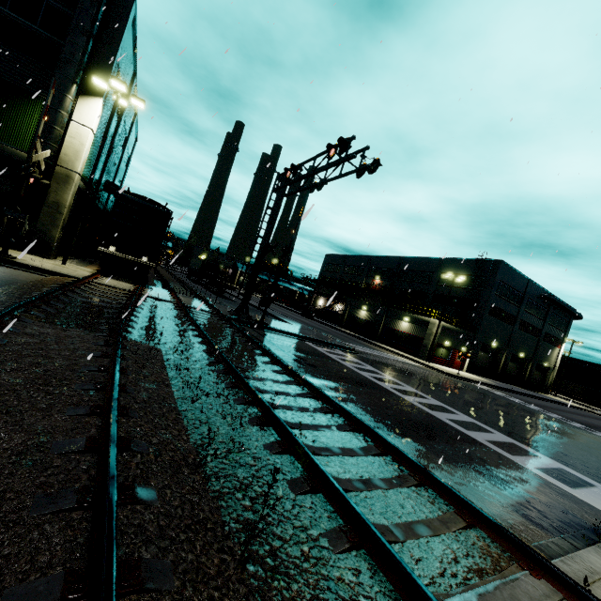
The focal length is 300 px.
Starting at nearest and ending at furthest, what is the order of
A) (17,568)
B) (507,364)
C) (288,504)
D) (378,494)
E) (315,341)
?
(17,568)
(288,504)
(378,494)
(315,341)
(507,364)

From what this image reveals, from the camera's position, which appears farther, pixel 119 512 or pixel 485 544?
pixel 485 544

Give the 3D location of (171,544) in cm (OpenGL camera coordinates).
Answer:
(-105, -199, -245)

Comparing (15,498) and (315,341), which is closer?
(15,498)

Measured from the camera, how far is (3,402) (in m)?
3.56

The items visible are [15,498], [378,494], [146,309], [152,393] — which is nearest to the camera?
[15,498]

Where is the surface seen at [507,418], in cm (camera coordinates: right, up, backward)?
(1045, -595, -1517)

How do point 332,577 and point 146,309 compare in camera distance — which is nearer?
point 332,577

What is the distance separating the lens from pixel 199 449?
4.04m

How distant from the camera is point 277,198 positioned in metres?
18.2

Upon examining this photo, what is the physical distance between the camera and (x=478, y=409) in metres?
14.9

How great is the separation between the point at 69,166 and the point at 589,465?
87.9ft

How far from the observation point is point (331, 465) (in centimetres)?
452

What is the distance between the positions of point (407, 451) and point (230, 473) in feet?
14.6

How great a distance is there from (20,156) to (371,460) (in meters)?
21.1

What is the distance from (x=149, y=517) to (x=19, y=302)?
22.8 ft

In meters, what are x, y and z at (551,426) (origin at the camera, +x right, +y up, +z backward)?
(14.41, -7.24, -17.23)

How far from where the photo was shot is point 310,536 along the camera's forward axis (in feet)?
9.73

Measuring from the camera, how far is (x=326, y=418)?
21.1ft

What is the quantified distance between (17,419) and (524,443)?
14.1 metres

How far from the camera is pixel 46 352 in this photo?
210 inches

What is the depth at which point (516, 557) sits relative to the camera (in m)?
3.59

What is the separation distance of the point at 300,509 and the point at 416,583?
4.16 feet
